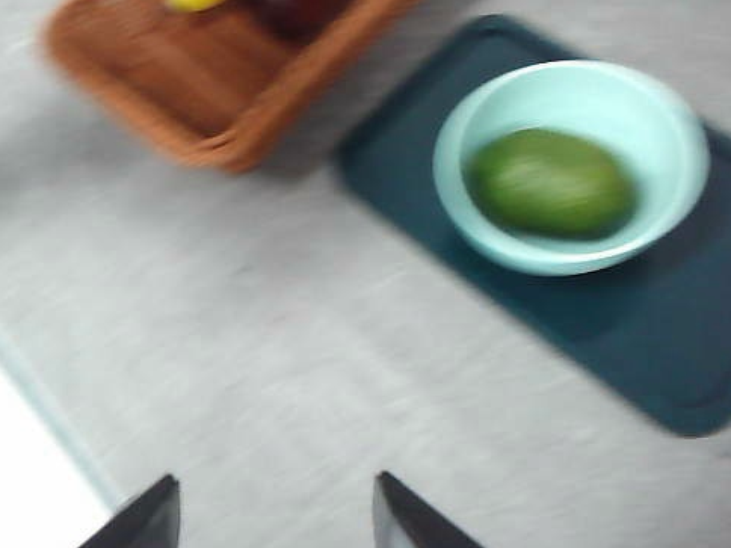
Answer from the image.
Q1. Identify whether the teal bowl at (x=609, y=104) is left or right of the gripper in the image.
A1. Hmm, right.

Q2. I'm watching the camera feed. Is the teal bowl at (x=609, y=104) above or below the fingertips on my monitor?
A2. The teal bowl at (x=609, y=104) appears above the fingertips in the camera image.

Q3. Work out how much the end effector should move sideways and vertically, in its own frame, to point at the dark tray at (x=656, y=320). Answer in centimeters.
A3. It's 20.2 centimeters right and 5.3 centimeters down in the gripper's frame.

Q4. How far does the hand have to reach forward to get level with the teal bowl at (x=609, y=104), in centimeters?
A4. That'd be 28.8 centimeters.

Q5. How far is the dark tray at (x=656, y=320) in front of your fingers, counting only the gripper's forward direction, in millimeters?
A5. Approx. 235 millimeters.

